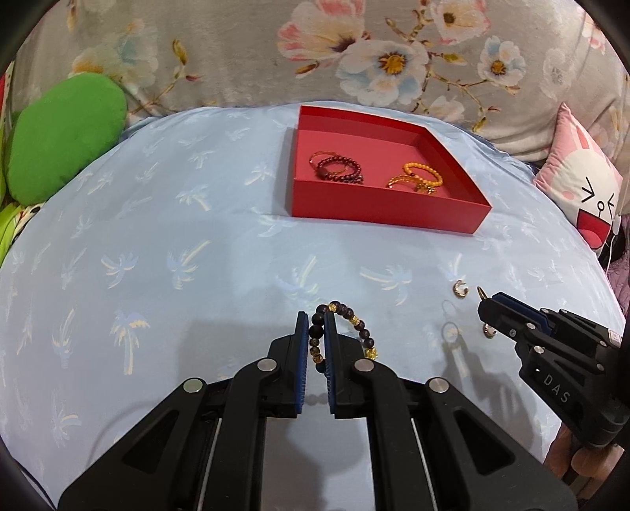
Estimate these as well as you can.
> quick q: point (173, 162) farther from cam than point (298, 75)? Return JSON.
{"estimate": false}
> What's the 3D distance point (240, 88) to point (451, 376) in centimeters? Return JSON.
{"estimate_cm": 62.5}
> Is point (451, 376) farther from the camera than point (240, 88)? Return JSON.
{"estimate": false}
> If you stretched a string from point (175, 72) straight to point (173, 162), how long would it be in centimeters? Return JSON.
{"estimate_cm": 29.8}
